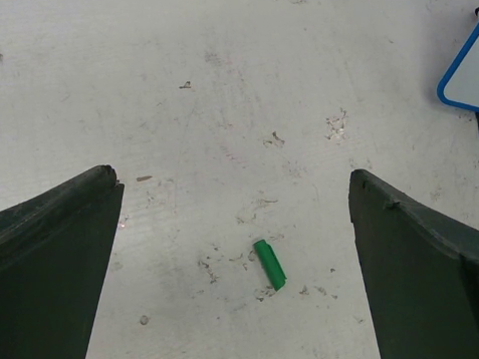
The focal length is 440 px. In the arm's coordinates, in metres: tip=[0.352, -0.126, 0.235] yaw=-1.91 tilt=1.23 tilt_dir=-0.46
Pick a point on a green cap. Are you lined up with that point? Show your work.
Green cap: pixel (270, 264)
Where the gripper would land, going straight down: (155, 231)
Error right in the image ≈ 0.095 m
Error up in the image ≈ -0.024 m
Image right, in the arm's axes = (cos(yaw), sin(yaw)) = (cos(-1.91), sin(-1.91)) = (-0.333, -0.943)
Image up, in the arm's axes = (-sin(yaw), cos(yaw)) = (0.943, -0.333)
Move = error right × image right + error up × image up = 0.095 × (-0.333, -0.943) + (-0.024) × (0.943, -0.333) = (-0.054, -0.082) m
Target = tip + move = (0.352, -0.126) + (-0.054, -0.082) = (0.298, -0.208) m
Length of the move = √((-0.054)² + (-0.082)²) = 0.098 m
Lined up (within 0.02 m)? 0.098 ≥ 0.02, so no
